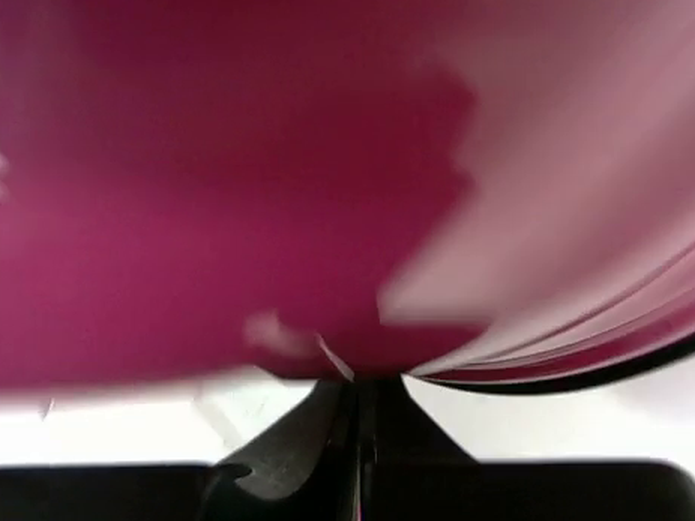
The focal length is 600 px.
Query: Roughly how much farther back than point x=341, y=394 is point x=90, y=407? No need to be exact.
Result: I'd say 32 cm.
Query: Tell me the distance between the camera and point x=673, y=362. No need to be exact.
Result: Approximately 20 cm.
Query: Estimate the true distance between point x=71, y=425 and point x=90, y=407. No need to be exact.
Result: My estimate is 3 cm.
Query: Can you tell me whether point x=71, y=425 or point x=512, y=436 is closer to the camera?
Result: Point x=512, y=436 is closer to the camera.
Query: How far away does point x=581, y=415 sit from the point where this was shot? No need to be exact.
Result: Roughly 21 cm.
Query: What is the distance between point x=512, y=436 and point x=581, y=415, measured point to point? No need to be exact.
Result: roughly 3 cm
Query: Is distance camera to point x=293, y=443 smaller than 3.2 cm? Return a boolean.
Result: False
